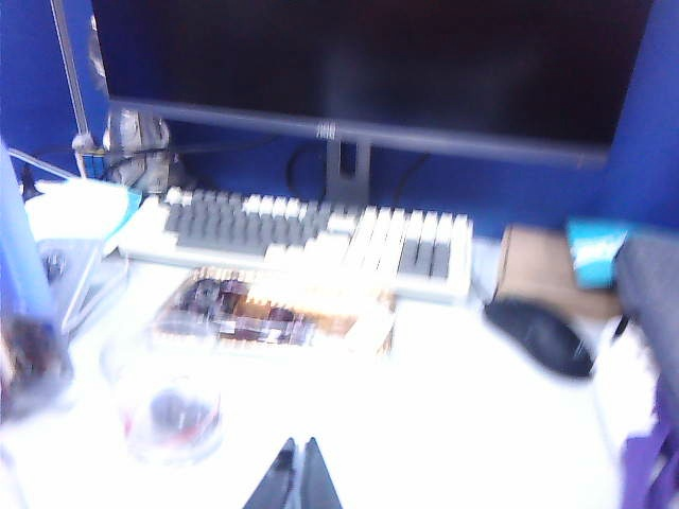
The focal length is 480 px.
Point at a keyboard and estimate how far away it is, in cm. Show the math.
Position in the image: (414, 253)
Endpoints: (129, 220), (470, 260)
Apparent span = sqrt((470 - 129)^2 + (260 - 220)^2) = 343 px
Physical span ≈ 45.8 cm
Depth = focal length * physical span / apparent span = 480 * 45.8 / 343 = 64.1 cm
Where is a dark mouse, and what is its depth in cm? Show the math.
Position in the image: (543, 333)
Endpoints: (500, 298), (589, 372)
Apparent span = sqrt((589 - 500)^2 + (372 - 298)^2) = 116 px
Physical span ≈ 11.1 cm
Depth = focal length * physical span / apparent span = 480 * 11.1 / 116 = 45.9 cm
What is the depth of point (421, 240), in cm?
61.4
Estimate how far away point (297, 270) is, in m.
0.57
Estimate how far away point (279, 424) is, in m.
0.40
